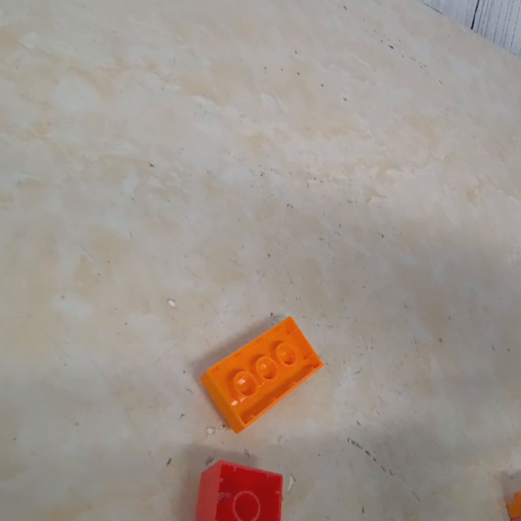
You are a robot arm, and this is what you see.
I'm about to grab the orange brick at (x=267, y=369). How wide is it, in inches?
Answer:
~1.2in.
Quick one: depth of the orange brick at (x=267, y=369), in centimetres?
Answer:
~26.9cm.
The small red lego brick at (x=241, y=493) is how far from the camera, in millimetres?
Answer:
~221mm.
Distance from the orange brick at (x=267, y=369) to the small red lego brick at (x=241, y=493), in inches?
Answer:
~2.6in.
